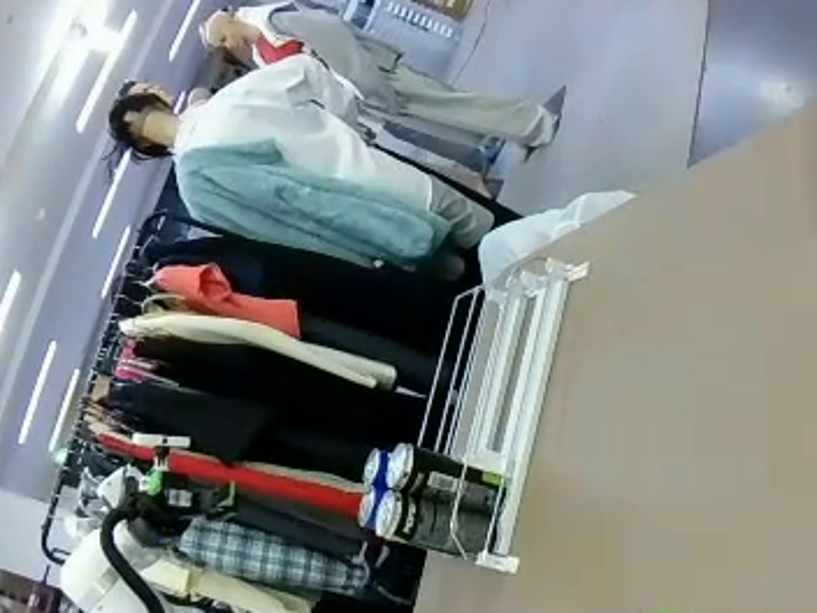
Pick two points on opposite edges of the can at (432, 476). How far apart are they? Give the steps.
Actual size ≈ 13.8 cm
Endpoints: (385, 461), (498, 497)
Size in pixels = √((498 − 385)² + (497 − 461)²) = 119 px
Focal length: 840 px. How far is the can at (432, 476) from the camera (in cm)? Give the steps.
Distance from the camera = focal length × actual size / size in pixels = 840 × 13.8 / 119 = 97.4 cm
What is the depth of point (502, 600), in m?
0.931
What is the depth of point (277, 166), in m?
2.173
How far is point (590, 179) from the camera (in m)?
3.155
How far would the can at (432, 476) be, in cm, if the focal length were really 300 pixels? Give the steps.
Distance from the camera = focal length × actual size / size in pixels = 300 × 13.8 / 119 = 34.8 cm
